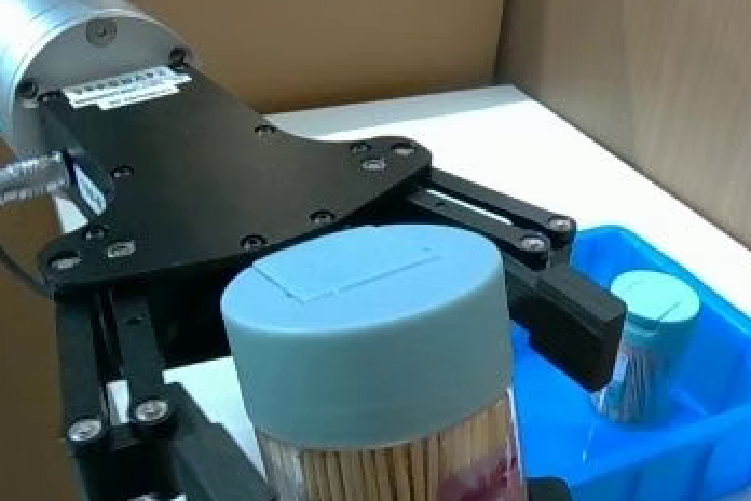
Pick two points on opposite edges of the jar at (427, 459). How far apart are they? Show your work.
Physical size ~ 4.1 cm
Edges: (268, 474), (517, 451)
Size in the image = sqrt((517 - 268)**2 + (474 - 451)**2) = 250 px
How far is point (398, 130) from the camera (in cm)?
82.1
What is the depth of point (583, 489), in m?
0.38
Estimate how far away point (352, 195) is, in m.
0.18
